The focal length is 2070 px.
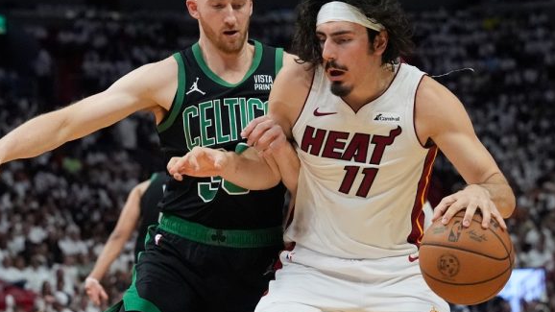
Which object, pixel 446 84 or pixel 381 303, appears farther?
pixel 446 84

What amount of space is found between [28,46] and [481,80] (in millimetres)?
12455

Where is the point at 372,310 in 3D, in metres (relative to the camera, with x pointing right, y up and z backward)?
(0.39, -0.64, -8.51)

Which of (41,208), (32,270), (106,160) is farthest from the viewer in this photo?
(106,160)

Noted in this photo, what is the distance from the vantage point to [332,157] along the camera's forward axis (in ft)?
28.8

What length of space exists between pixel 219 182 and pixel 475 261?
88.7 inches

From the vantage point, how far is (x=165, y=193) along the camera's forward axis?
10.1 meters

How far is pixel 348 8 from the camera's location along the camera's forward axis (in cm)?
881

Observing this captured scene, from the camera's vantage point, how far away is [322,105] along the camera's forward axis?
889cm

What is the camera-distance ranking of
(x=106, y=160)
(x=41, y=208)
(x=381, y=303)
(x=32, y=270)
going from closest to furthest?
(x=381, y=303) < (x=32, y=270) < (x=41, y=208) < (x=106, y=160)

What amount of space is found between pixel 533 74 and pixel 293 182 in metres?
47.5

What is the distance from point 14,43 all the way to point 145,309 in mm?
45035

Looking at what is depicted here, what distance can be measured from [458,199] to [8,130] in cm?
3560

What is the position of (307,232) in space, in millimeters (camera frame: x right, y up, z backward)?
(132, -335, -9018)

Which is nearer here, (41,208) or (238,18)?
(238,18)

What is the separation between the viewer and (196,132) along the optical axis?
381 inches

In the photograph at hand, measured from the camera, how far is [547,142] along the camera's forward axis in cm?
4944

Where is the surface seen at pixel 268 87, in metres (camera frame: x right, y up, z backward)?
(-0.04, 0.33, -9.91)

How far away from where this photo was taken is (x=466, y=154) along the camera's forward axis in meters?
8.39

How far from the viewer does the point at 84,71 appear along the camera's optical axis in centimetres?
5317

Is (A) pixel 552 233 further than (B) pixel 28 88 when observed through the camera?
No

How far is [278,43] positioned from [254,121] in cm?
4952

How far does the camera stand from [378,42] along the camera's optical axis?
8.89m
